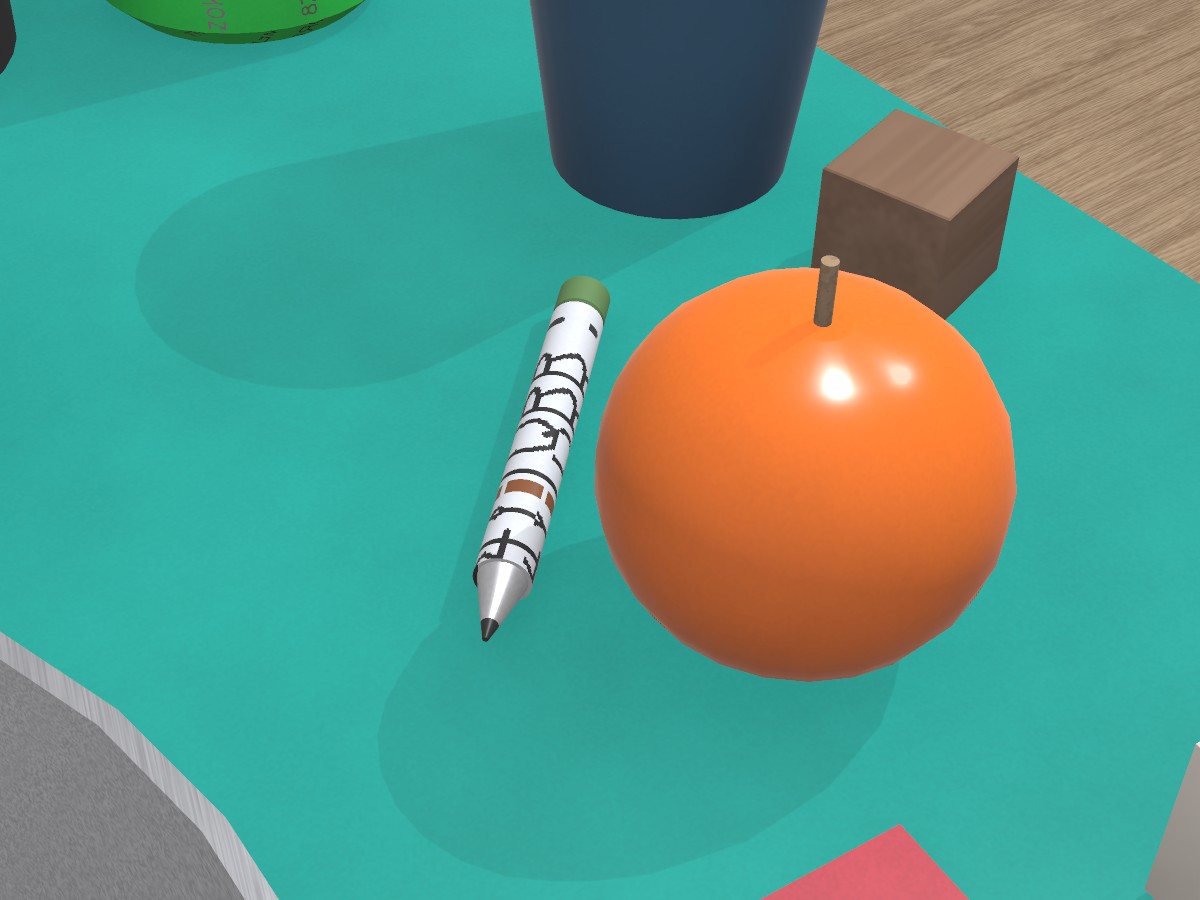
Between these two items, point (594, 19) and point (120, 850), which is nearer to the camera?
point (120, 850)

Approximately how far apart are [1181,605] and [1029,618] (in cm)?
2.5

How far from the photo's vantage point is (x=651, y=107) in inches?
14.09

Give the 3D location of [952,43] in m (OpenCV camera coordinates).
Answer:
(0.402, -0.463, 2.218)

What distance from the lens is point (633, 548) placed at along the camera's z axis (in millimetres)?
269

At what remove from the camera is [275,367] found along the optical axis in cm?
34.1

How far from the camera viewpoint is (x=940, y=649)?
0.29 meters

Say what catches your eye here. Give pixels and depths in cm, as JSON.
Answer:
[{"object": "pen", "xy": [539, 452], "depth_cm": 31.3}]

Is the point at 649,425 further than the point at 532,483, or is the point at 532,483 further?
the point at 532,483

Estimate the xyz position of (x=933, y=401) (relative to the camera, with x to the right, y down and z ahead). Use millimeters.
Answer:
(44, -6, 259)

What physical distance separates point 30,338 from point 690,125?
4.94 inches

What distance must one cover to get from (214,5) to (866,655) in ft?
0.73

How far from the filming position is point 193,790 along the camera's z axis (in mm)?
216

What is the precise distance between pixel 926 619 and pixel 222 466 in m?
0.12

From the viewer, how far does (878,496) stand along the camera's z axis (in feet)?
0.83

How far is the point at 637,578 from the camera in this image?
10.71 inches

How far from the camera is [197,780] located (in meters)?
0.27

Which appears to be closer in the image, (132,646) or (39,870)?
(39,870)
